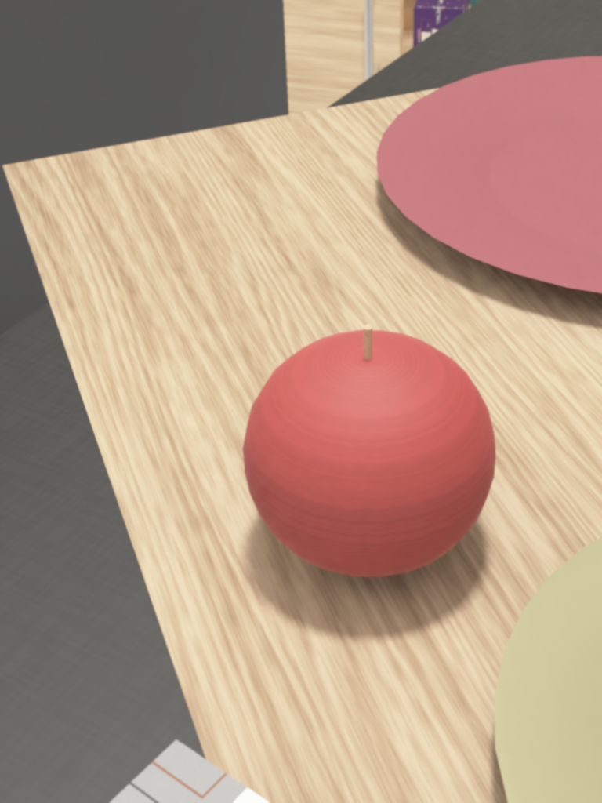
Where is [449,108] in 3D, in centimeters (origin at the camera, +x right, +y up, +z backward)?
(7.6, 14.9, -62.3)

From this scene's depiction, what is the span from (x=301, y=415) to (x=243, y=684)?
0.08 metres

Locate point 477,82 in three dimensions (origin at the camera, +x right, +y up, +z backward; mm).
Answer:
(93, 168, -644)

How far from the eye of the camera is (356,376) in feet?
1.12

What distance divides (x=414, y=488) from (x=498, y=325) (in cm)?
16.8

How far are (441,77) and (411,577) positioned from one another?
40.0 centimetres

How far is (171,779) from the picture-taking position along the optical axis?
0.30m

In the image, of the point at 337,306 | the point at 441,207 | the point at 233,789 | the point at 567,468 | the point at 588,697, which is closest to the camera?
the point at 233,789

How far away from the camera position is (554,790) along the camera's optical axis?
295 mm

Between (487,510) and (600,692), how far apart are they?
3.43 inches

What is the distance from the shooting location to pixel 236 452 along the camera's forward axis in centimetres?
42.6

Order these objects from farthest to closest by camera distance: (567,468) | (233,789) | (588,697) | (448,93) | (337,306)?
(448,93) > (337,306) > (567,468) > (588,697) > (233,789)

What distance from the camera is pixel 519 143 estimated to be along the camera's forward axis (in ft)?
1.99

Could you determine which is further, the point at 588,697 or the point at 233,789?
the point at 588,697

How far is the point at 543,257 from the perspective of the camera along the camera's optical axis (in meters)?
0.50

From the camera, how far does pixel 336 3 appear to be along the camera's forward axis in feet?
4.85

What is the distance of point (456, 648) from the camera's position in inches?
13.78

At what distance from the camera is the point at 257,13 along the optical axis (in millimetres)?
968

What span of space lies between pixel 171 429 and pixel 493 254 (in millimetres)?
157

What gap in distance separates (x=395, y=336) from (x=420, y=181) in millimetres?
218

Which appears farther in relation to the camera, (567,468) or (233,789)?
(567,468)

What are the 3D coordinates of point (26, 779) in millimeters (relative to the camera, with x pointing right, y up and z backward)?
(-72, -99, -320)

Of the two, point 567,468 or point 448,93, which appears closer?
point 567,468
